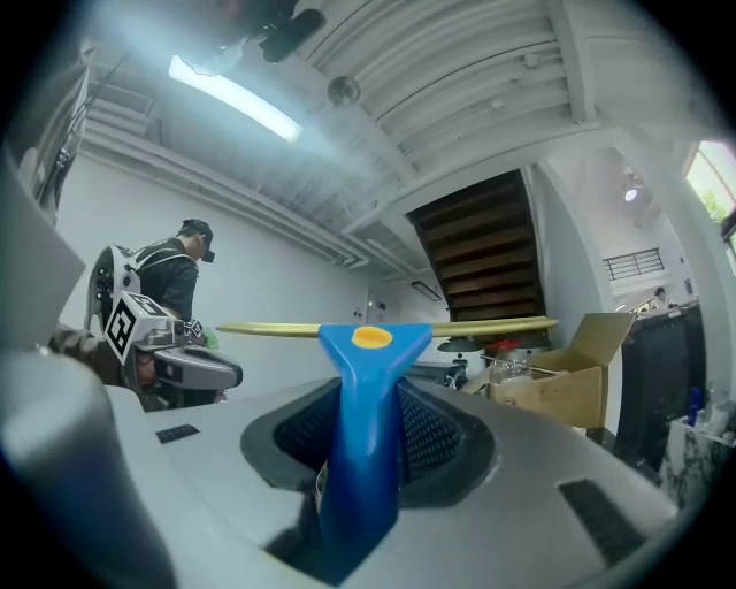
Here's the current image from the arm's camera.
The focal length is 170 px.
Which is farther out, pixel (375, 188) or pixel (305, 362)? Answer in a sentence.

It would be pixel (305, 362).

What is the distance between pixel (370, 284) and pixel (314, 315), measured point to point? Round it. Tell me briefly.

Around 1.3 metres, point to point.

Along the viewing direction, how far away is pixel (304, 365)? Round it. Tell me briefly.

Approximately 2.1 metres.

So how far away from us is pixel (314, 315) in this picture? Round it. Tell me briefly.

Roughly 2.3 metres.

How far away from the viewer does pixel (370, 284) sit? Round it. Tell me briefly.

About 3.3 metres.

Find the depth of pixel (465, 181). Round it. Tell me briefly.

Looks like 1.3 metres.

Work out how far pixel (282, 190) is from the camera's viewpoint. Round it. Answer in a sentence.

I'd estimate 1.8 metres.

